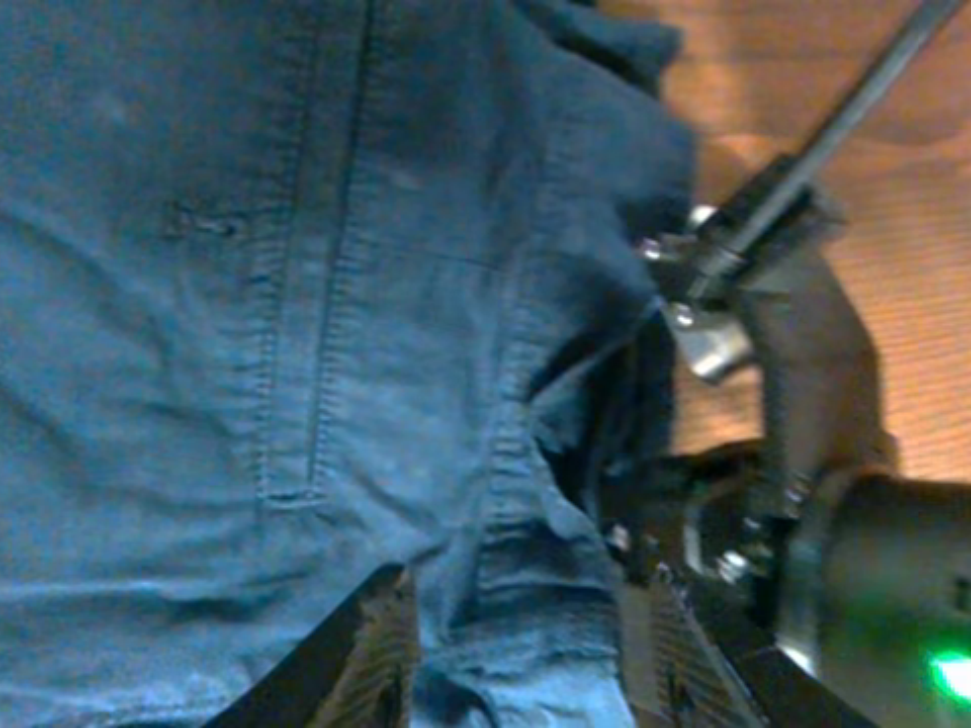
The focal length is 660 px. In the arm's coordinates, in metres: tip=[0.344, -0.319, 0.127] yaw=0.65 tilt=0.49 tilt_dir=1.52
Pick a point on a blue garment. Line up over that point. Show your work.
Blue garment: pixel (268, 286)
Where the gripper would land: (402, 432)
Gap right in the picture ≈ -0.041 m
Gap up in the picture ≈ 0.048 m
Picture right, in the arm's axes = (cos(yaw), sin(yaw)) = (cos(0.65), sin(0.65)) = (0.796, 0.605)
Picture up, in the arm's axes = (-sin(yaw), cos(yaw)) = (-0.605, 0.796)
Move = gap right × picture right + gap up × picture up = -0.041 × (0.796, 0.605) + 0.048 × (-0.605, 0.796) = (-0.062, 0.013) m
Target = tip + move = (0.344, -0.319) + (-0.062, 0.013) = (0.282, -0.306) m
Distance to move = √((-0.062)² + 0.013²) = 0.063 m
Already lined up (within 0.02 m)? 0.063 ≥ 0.02, so no
